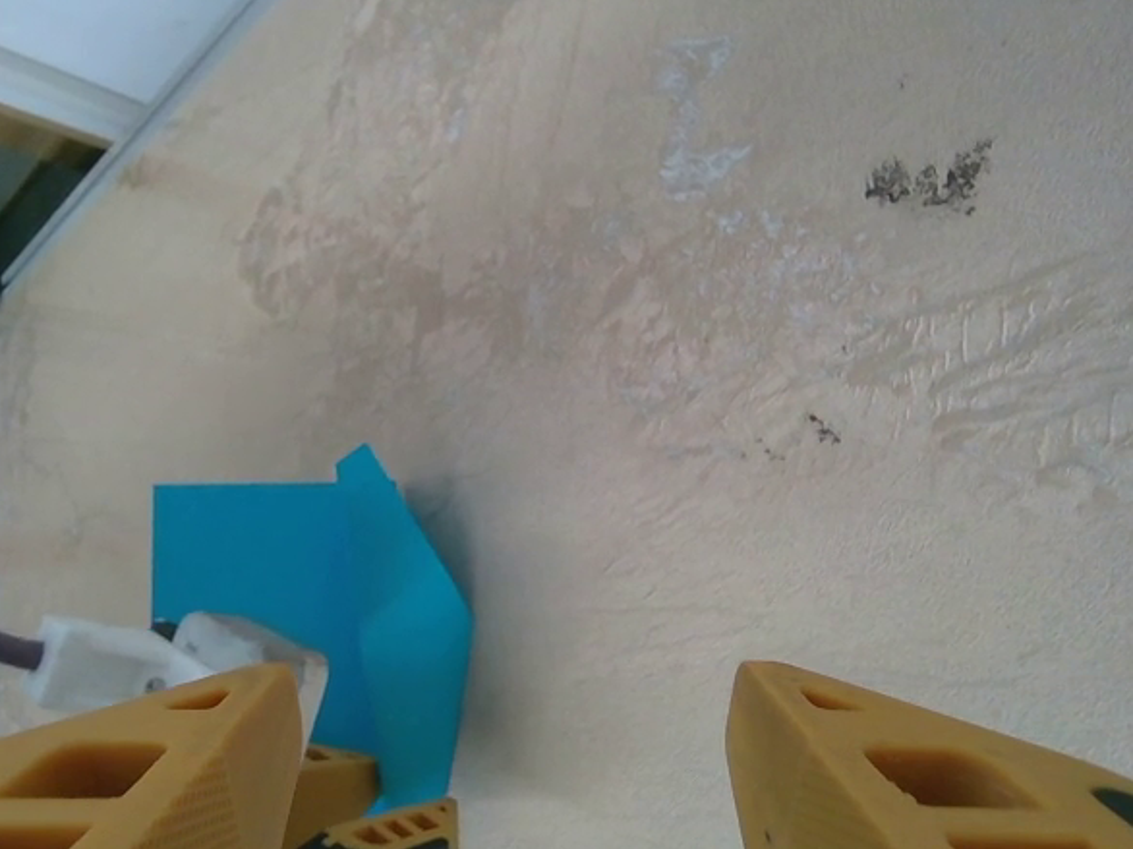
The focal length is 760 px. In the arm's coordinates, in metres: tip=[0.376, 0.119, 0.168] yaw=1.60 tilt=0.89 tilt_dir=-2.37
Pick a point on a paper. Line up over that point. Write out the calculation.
Paper: at (263, 561)
Where the gripper would land: (874, 605)
Offset right in the picture ~ -0.216 m
Offset up in the picture ~ 0.008 m
Picture right, in the arm's axes = (cos(yaw), sin(yaw)) = (cos(1.60), sin(1.60)) = (-0.029, 1.000)
Picture up, in the arm's axes = (-sin(yaw), cos(yaw)) = (-1.000, -0.029)
Move = offset right * picture right + offset up * picture up = -0.216 * (-0.029, 1.000) + 0.008 * (-1.000, -0.029) = (-0.002, -0.216) m
Target = tip + move = (0.376, 0.119) + (-0.002, -0.216) = (0.374, -0.097) m
Distance to move = sqrt((-0.002)**2 + (-0.216)**2) = 0.216 m
Lined up before the move (within 0.02 m)? 0.216 >= 0.02, so no
